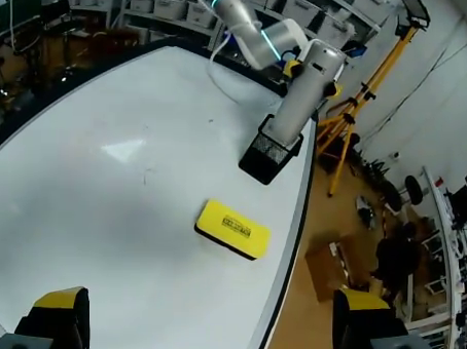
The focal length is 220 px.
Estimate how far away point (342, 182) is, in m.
1.877
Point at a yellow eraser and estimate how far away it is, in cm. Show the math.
Position in the image: (222, 225)
Edges: (202, 213), (266, 248)
Size in the image = √((266 - 202)² + (248 - 213)²) = 73 px
Actual size ≈ 11.0 cm
Distance from the camera = focal length · actual size / size in the image = 220 · 11.0 / 73 = 33.2 cm
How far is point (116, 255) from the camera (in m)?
0.267
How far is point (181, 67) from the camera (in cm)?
56.4
